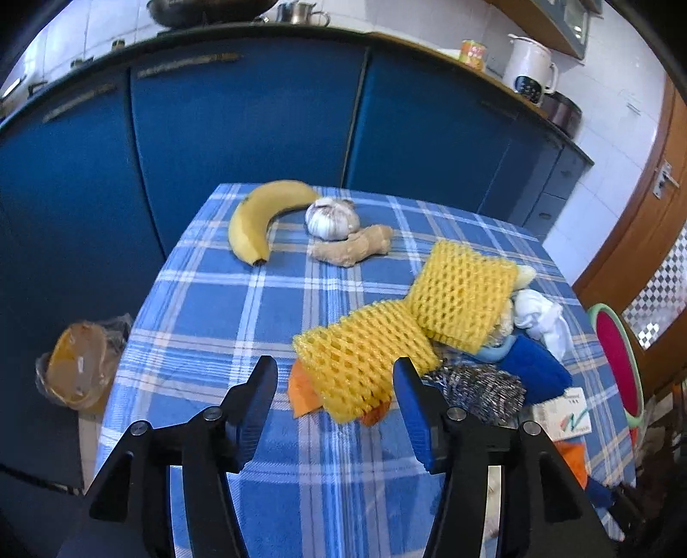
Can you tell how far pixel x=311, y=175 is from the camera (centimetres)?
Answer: 46.2 centimeters
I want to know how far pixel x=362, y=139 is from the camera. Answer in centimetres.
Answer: 43.4 centimeters
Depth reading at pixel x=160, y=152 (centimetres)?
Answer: 31.1 centimeters
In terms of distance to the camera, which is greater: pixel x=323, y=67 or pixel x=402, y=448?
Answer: pixel x=323, y=67
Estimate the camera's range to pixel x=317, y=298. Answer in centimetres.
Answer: 22.0 centimeters
